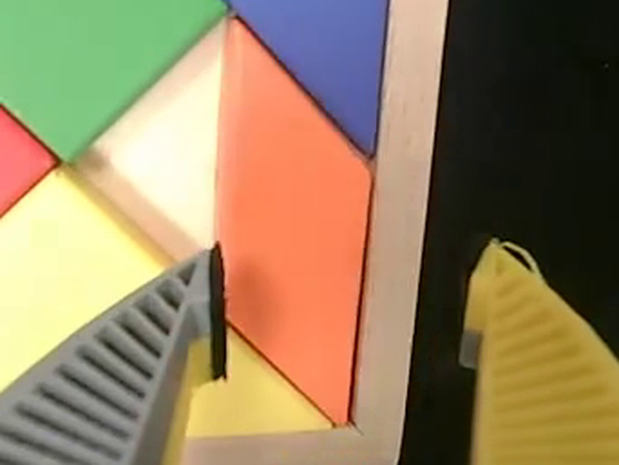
Query: how far away is the tray seen at (431, 91) from pixel (152, 201)
[centimeters] A rough figure will do.
Result: 5 centimetres.
Query: I want to know how far the tray seen at (431, 91) is from the camera. [centimeters] A rough figure will do.
Result: 14 centimetres.
Query: Quick one: depth of pixel (476, 28) (centimeters)? A rough figure will do.
Result: 14 centimetres.
